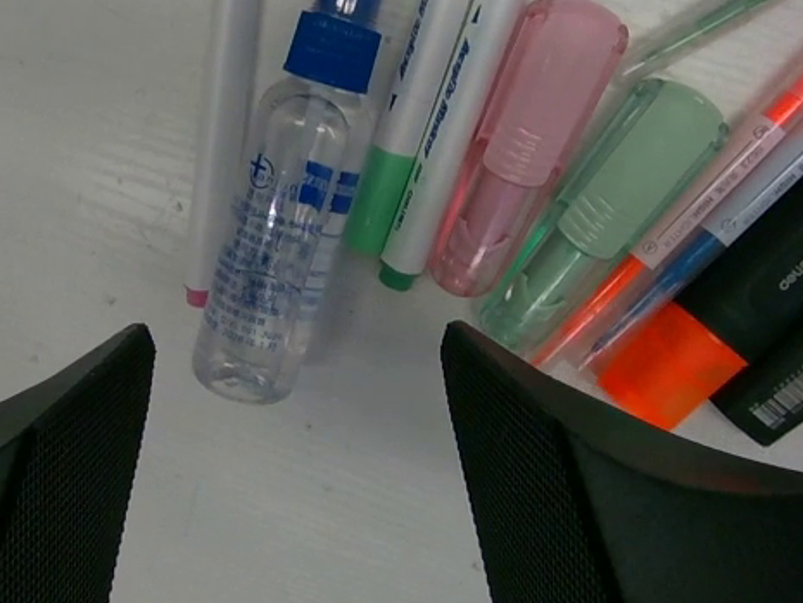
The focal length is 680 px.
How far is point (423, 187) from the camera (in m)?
0.190
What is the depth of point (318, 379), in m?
0.217
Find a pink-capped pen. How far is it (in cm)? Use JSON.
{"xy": [221, 80], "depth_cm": 18.9}
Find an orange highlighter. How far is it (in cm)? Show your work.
Pixel: (662, 356)
Edge pixels: (716, 261), (785, 336)
Size in the image = √((785 − 716)² + (336 − 261)²) = 102 px
Physical size ≈ 2.8 cm
Distance = focal length × physical size / size in the image = 680 × 2.8 / 102 = 18.7 cm
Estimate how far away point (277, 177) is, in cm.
18.3
